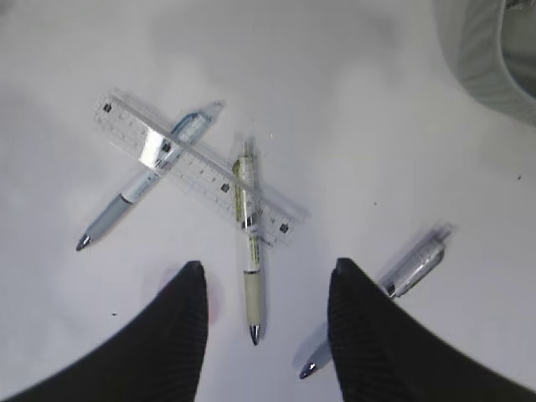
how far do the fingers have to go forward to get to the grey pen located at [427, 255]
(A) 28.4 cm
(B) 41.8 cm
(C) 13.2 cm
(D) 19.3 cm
(C) 13.2 cm

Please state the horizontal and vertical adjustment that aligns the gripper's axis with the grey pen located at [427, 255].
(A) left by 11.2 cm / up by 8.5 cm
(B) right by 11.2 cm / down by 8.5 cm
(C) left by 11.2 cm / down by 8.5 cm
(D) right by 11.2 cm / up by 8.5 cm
(B) right by 11.2 cm / down by 8.5 cm

